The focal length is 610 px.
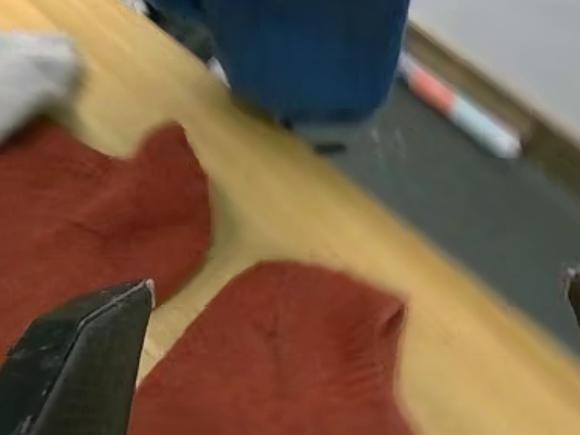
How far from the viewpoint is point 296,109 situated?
263 millimetres

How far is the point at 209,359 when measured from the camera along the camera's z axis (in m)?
0.214

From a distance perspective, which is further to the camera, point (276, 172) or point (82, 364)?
point (276, 172)

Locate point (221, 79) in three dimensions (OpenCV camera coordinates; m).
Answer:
(-0.032, -0.066, 0.294)

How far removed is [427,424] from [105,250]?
5.36 inches

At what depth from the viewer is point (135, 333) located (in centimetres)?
9.7

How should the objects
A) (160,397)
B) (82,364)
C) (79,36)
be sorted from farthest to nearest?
(79,36)
(160,397)
(82,364)

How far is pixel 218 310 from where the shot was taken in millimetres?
225

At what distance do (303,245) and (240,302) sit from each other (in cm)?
3.7

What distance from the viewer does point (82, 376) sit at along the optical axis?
0.242ft

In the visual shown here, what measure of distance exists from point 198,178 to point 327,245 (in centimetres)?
5.9

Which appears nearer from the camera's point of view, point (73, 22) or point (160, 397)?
point (160, 397)

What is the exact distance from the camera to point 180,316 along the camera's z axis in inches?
8.81

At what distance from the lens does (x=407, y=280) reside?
24.2 cm

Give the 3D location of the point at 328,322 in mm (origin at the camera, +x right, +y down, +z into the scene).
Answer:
(15, 39, 225)

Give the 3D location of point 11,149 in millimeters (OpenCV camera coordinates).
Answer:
(-115, -28, 254)

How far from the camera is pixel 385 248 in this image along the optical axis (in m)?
0.250

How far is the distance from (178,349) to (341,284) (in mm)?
66

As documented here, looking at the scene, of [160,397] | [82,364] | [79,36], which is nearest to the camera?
[82,364]

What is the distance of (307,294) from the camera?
231 millimetres

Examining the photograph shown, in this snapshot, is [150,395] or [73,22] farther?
[73,22]

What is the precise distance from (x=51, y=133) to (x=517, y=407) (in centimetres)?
21.8

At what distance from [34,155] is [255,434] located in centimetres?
14.6
